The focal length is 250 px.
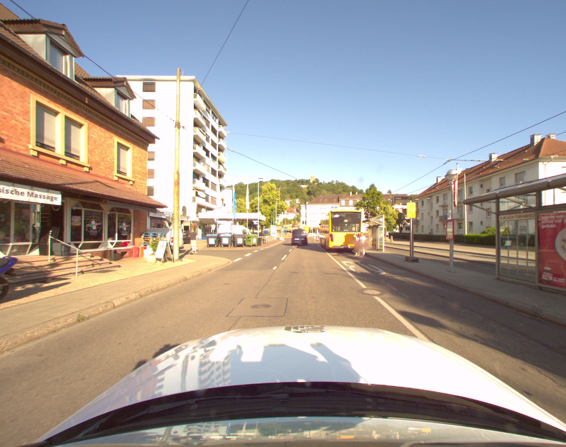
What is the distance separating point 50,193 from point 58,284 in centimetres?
356

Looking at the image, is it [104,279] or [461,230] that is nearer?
[104,279]

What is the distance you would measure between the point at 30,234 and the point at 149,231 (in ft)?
29.9

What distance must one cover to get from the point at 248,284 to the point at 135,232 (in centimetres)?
1126

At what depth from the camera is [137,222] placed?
15853 millimetres

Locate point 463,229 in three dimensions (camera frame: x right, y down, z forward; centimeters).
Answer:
(3164, 98, 4067)

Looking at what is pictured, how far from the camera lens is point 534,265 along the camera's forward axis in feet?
18.5

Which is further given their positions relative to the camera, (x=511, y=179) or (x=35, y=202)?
(x=511, y=179)

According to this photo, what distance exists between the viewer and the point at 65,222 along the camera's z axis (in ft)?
37.1

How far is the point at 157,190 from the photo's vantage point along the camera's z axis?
3910 centimetres

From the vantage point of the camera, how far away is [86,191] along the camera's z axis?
409 inches

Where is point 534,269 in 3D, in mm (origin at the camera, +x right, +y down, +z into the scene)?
(6270, 1119, 5608)

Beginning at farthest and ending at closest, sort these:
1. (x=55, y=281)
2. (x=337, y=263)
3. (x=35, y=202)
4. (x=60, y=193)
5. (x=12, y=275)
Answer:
(x=337, y=263), (x=60, y=193), (x=35, y=202), (x=55, y=281), (x=12, y=275)

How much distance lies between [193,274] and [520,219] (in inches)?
421

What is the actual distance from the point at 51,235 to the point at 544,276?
15751 mm

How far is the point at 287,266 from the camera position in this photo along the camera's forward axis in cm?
1162

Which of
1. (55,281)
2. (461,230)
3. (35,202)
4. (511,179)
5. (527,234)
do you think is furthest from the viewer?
(461,230)

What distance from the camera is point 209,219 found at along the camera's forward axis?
145 feet

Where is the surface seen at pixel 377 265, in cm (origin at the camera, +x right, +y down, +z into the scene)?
(453, 199, 1130)

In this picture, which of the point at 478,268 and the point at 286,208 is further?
the point at 286,208

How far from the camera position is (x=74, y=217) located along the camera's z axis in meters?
11.6

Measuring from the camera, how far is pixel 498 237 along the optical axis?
276 inches

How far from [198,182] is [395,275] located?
36504 millimetres
